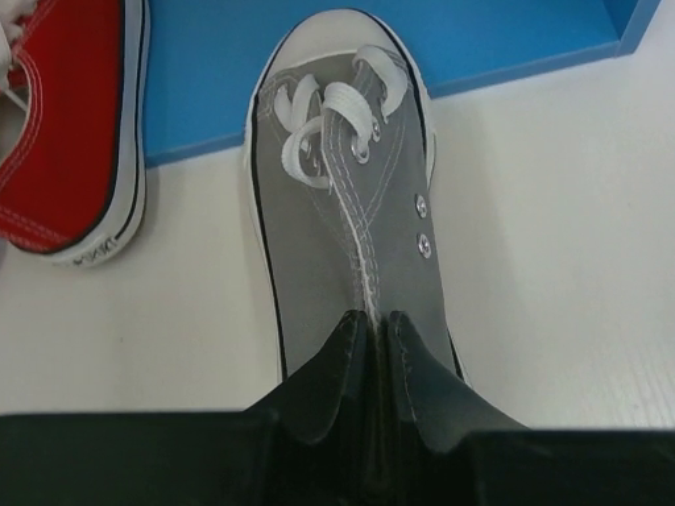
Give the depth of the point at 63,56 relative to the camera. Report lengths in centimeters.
25.5
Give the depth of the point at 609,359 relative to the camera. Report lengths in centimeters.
22.3
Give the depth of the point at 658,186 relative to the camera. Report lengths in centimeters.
24.3
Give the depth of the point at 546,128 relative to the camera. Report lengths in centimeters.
26.5
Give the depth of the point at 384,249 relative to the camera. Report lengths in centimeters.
15.0
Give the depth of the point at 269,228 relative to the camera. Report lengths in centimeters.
18.8
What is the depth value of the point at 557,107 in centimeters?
26.7
